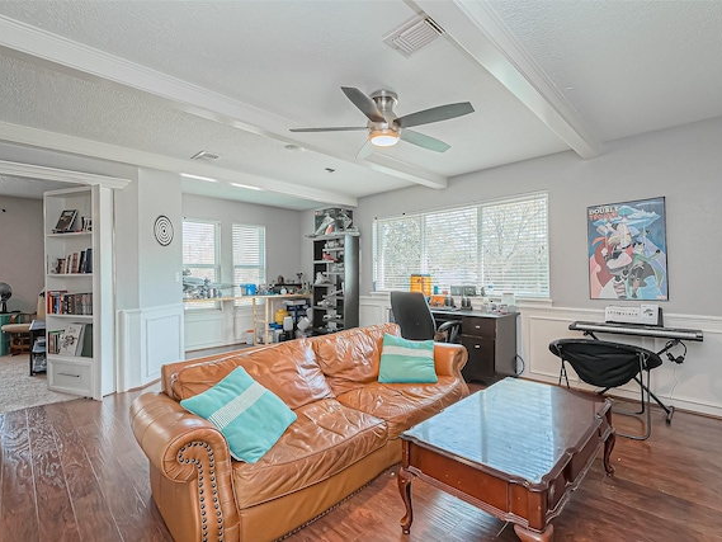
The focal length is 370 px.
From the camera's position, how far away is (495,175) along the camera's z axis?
4.61 meters

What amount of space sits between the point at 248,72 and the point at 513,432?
8.90ft

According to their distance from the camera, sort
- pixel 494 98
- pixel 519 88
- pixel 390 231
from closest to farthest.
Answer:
1. pixel 519 88
2. pixel 494 98
3. pixel 390 231

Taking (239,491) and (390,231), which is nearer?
(239,491)

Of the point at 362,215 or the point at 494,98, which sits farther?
the point at 362,215

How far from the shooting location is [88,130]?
3.36m

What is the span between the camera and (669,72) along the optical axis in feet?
8.14

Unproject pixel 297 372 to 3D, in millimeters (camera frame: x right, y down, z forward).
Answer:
(-422, 675, 2432)

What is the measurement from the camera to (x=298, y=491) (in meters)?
1.75

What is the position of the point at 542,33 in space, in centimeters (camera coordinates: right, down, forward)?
(103, -134, 207)

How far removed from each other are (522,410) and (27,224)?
8.16m

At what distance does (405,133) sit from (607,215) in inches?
95.5

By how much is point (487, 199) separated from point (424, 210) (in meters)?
1.00

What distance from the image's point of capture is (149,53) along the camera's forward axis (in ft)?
7.29

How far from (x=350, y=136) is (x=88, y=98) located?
2119 millimetres

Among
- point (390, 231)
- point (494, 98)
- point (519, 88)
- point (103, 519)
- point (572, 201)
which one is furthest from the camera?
point (390, 231)

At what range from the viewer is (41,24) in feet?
6.43

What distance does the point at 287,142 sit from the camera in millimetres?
3312

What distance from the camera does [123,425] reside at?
3146mm

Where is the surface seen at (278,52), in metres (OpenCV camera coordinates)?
(-0.50, -1.33, 2.23)

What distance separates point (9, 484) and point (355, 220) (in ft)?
17.0

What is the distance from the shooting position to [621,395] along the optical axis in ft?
12.1

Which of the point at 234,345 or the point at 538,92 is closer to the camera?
the point at 538,92
